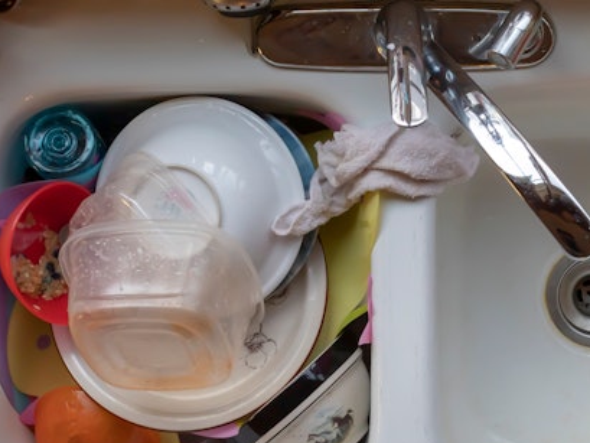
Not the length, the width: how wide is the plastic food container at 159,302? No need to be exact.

0.16 metres

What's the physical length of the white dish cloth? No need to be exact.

0.18 metres

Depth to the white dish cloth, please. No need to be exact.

1.09 metres

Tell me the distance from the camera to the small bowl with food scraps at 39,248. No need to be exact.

1.11 metres

